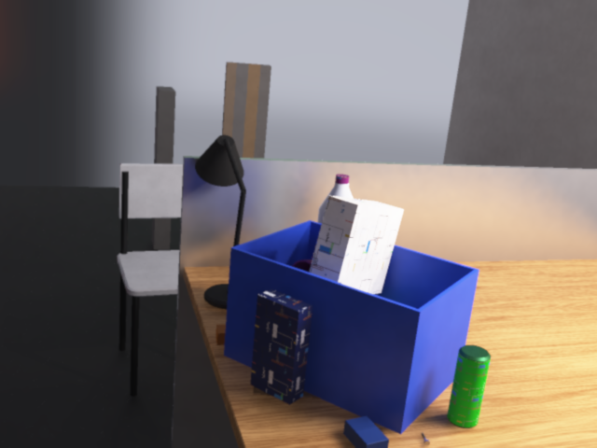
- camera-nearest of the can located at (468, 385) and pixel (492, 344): the can located at (468, 385)
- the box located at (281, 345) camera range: 3.8 feet
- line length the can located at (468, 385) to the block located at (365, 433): 0.6 feet
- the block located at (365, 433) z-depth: 3.5 feet
